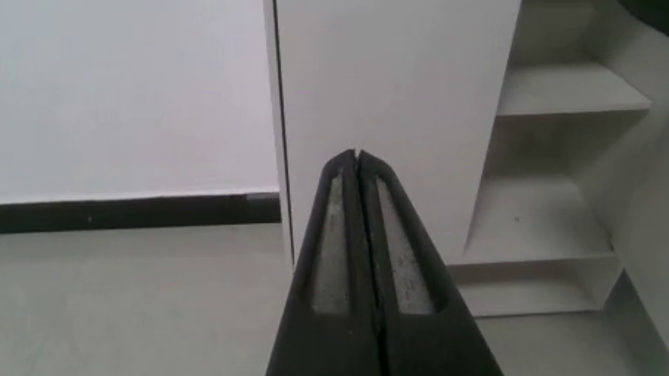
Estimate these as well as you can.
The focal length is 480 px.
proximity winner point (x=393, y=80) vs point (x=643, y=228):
Point (x=393, y=80)
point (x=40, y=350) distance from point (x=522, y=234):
693 mm
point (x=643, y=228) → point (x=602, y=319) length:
191 mm
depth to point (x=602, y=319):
721 mm
